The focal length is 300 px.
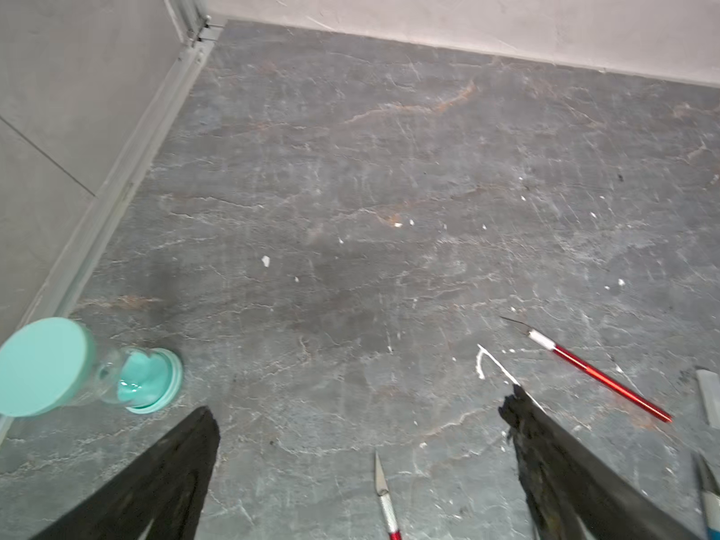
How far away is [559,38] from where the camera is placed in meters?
0.388

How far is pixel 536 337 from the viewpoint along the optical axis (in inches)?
10.04

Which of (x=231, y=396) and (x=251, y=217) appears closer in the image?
(x=231, y=396)

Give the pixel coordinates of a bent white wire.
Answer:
[502,369]

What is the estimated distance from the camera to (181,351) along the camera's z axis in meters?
0.251

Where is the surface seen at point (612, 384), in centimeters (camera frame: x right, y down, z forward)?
(20.2, 8.5, 24.1)

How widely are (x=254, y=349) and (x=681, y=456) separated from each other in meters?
0.333

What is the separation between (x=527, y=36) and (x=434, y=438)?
475 millimetres

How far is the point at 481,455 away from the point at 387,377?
0.275ft

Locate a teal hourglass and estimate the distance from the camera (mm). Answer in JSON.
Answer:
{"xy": [84, 369], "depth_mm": 157}

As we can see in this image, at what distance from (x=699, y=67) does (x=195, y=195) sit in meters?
0.664

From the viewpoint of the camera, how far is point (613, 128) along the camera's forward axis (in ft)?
1.152

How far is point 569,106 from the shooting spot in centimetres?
36.4

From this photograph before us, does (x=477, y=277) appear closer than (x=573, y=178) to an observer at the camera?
Yes

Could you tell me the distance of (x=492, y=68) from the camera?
1.279 feet

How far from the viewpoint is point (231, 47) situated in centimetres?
39.9

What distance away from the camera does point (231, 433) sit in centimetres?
22.9

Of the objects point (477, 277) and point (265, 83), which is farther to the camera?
point (265, 83)

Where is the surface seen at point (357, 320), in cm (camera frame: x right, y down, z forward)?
(-0.2, 4.0, 26.1)
